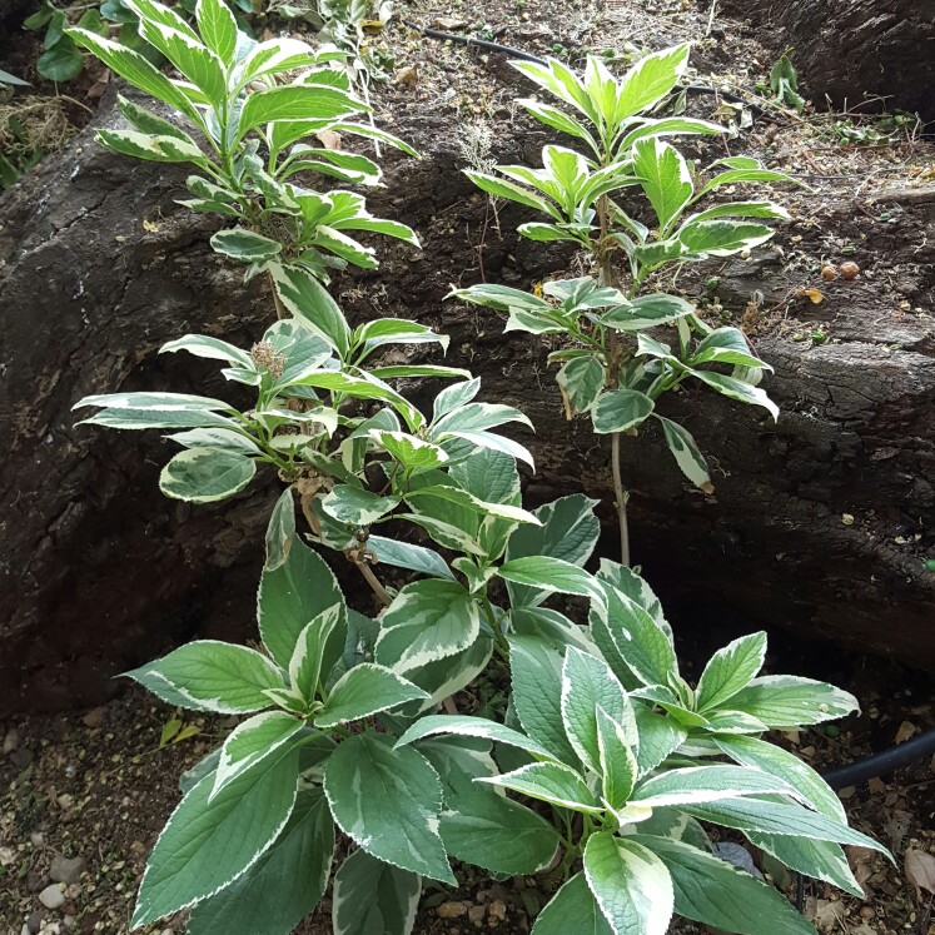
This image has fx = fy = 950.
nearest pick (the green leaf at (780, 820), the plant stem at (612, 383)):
The green leaf.
